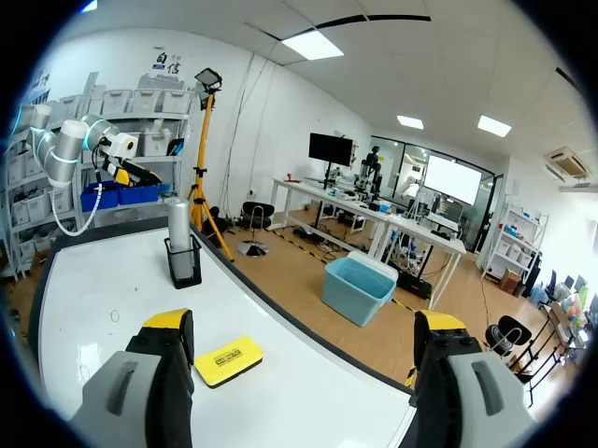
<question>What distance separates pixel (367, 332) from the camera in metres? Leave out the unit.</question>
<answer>1.31</answer>
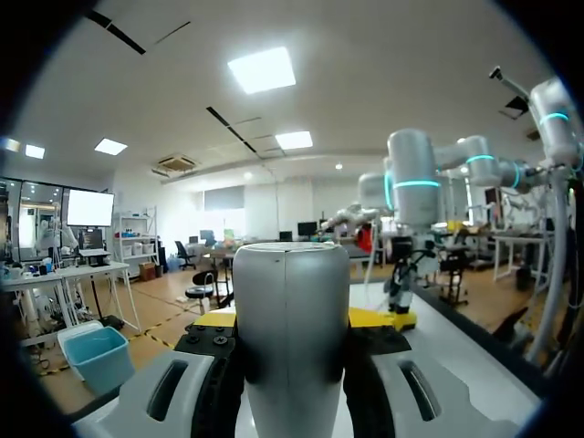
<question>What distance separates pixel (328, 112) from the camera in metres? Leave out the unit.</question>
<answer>2.41</answer>
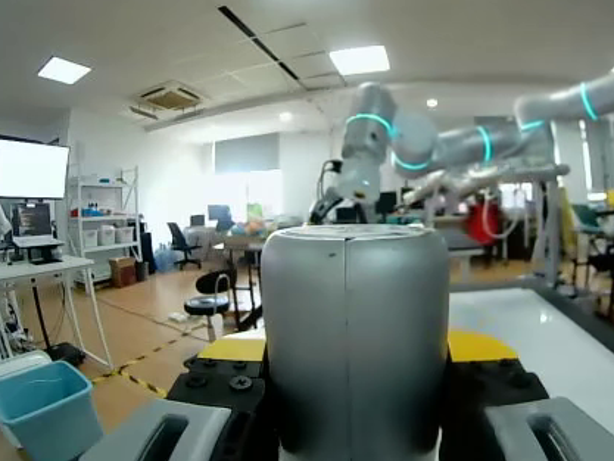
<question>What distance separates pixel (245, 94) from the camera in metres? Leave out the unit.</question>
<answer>4.10</answer>
